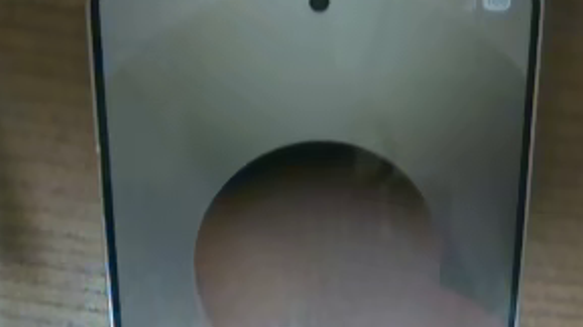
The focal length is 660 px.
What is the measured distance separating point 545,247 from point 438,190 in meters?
0.026

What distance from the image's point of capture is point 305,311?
12.9 cm

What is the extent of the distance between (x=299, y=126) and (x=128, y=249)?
40 millimetres

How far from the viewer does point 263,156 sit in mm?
124

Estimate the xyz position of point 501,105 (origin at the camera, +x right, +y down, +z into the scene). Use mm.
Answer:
(40, -11, 128)

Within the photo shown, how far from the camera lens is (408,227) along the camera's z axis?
12.9cm

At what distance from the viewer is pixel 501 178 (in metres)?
0.130

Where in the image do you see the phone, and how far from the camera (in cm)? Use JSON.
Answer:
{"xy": [317, 279], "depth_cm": 12.9}

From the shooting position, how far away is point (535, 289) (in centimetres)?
13.4

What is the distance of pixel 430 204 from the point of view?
129 millimetres

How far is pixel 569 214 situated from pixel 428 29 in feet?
0.156

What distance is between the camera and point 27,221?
0.397 feet

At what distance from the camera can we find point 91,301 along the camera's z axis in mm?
124

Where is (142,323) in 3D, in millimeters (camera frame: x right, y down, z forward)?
(-29, 32, 126)

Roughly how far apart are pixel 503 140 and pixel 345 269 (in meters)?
0.039
